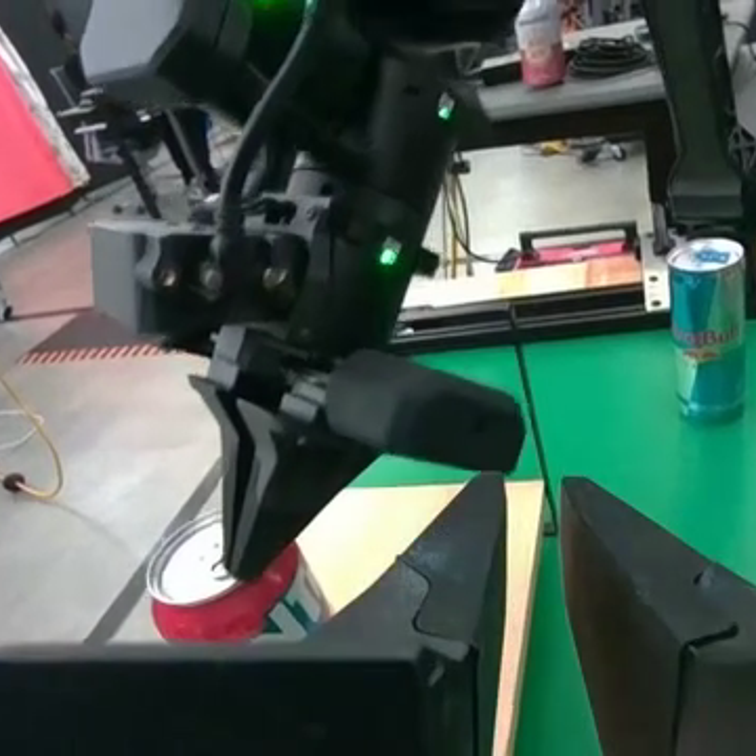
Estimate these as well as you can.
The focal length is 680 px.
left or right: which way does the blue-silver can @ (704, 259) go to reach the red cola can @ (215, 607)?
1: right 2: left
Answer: 2
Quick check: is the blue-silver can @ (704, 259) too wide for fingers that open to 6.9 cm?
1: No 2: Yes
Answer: 1
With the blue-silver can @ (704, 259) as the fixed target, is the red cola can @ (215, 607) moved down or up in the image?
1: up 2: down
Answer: 1
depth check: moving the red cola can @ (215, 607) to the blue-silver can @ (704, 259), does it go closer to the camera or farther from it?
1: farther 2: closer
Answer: 1
